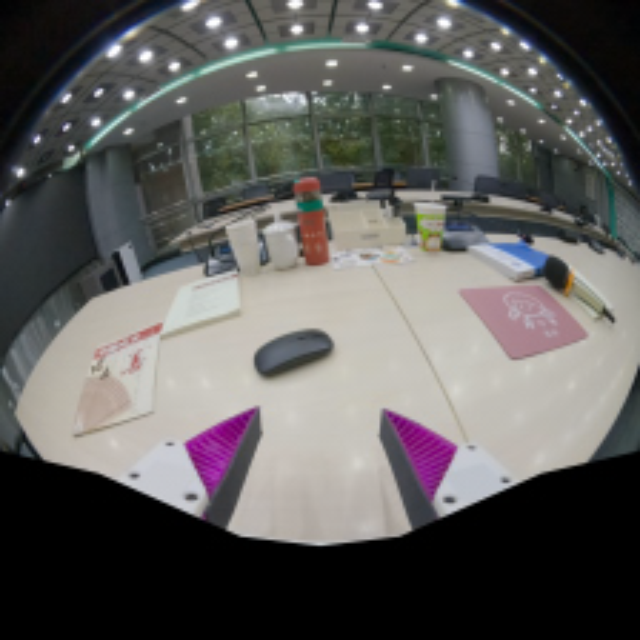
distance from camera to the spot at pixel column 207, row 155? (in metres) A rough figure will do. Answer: 4.04m
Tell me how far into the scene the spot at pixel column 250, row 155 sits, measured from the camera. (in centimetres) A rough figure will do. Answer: 423cm
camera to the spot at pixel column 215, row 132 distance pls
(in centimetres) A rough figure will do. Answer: 379cm
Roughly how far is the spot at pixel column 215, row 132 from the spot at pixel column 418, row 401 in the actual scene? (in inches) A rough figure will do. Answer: 230in
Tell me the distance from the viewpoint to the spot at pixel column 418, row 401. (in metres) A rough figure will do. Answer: 0.26m
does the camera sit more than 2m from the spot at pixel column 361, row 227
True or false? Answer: False
